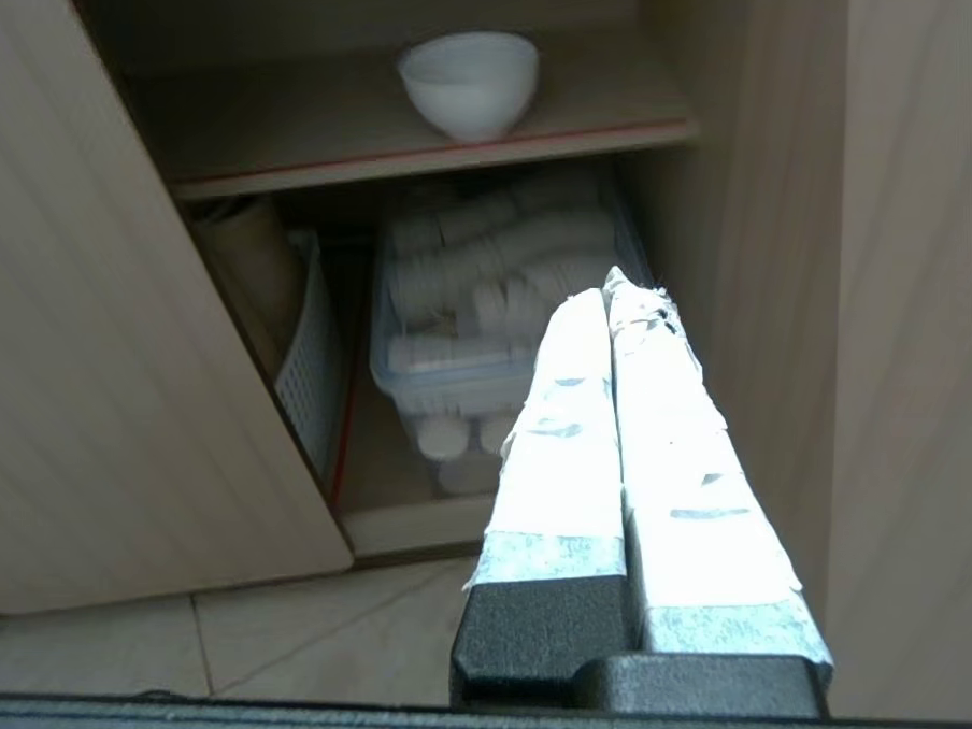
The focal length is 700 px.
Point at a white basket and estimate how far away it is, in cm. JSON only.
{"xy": [312, 370], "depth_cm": 82.9}
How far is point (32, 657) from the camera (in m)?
0.814
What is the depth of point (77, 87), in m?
0.409
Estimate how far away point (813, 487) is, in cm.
48.0
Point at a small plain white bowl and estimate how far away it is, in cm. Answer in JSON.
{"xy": [469, 63], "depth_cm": 62.2}
